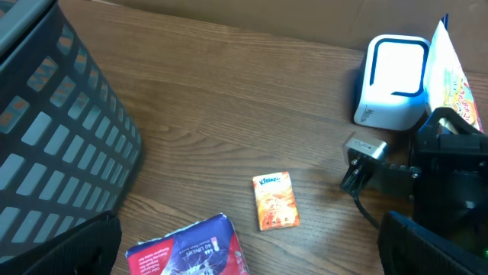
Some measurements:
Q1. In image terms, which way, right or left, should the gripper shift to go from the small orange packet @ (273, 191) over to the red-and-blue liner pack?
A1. Left.

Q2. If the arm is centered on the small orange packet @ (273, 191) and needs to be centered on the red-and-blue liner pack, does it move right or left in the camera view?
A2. Left.

